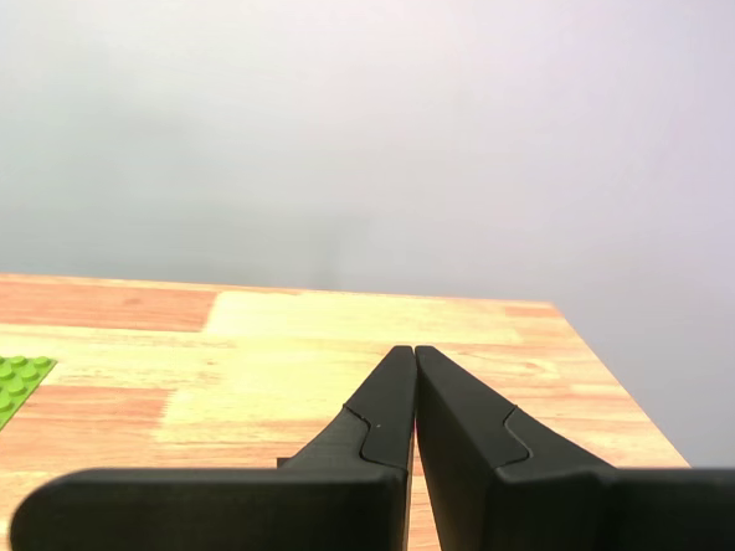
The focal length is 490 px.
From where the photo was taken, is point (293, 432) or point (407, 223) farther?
point (407, 223)

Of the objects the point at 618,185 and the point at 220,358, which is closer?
the point at 220,358

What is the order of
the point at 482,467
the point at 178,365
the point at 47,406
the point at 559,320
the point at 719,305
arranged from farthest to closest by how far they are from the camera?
the point at 719,305 > the point at 559,320 > the point at 178,365 > the point at 47,406 > the point at 482,467

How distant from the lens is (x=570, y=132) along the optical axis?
0.974m

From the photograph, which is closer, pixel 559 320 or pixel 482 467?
pixel 482 467

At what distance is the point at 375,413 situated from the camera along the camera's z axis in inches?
2.82

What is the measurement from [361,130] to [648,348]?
87.9cm

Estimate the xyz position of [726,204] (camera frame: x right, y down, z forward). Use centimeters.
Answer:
(78.2, -15.5, 104.6)

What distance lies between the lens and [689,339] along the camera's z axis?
3.896ft

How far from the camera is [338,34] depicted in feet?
2.893

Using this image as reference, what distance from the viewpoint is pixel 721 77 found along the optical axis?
94.0 centimetres

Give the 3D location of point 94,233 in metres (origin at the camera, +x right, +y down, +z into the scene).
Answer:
(-0.561, -0.086, 1.011)

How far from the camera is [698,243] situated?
1.081 m

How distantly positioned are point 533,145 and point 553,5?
25.0cm

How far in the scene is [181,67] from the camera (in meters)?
0.890

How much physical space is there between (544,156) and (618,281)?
358mm

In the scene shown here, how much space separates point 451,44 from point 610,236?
53.9 centimetres

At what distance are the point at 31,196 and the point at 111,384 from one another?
0.809 m

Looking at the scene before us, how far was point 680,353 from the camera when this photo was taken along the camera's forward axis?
47.47 inches

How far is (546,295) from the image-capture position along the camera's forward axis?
112.6 cm

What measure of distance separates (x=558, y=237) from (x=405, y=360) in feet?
3.471

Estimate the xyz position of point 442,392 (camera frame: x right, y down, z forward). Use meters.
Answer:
(0.012, 0.019, 0.081)

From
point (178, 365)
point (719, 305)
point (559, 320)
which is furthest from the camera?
point (719, 305)
